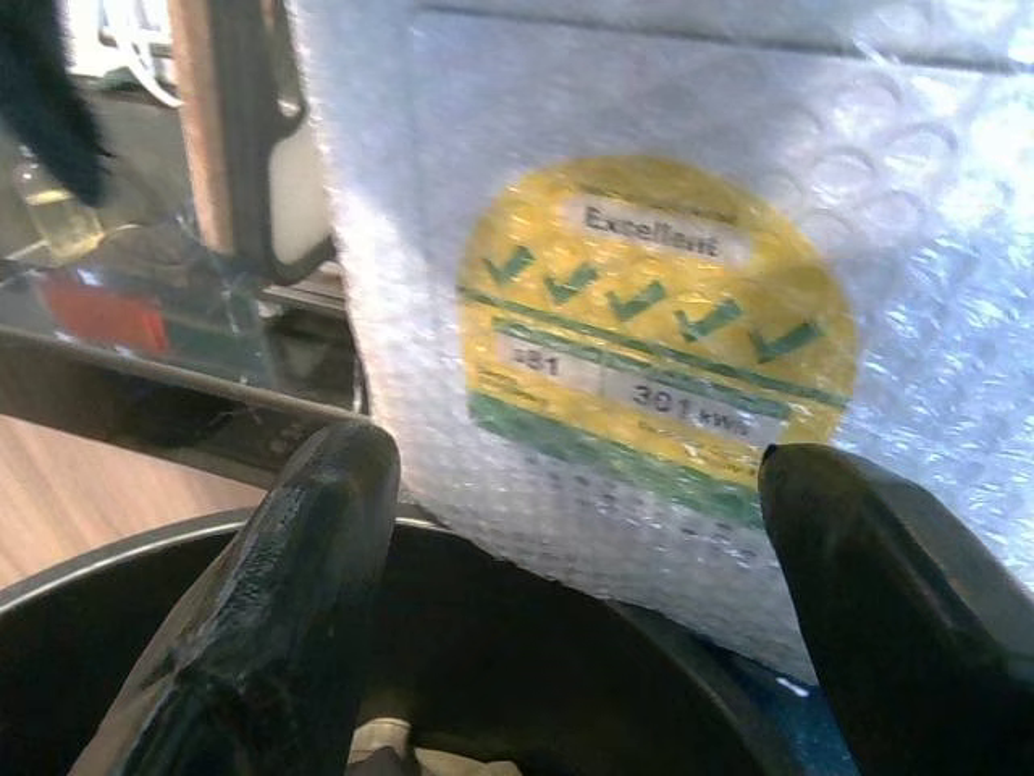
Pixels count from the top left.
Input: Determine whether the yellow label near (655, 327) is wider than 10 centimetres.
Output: no
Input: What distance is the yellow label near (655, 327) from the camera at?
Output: 13.1 centimetres
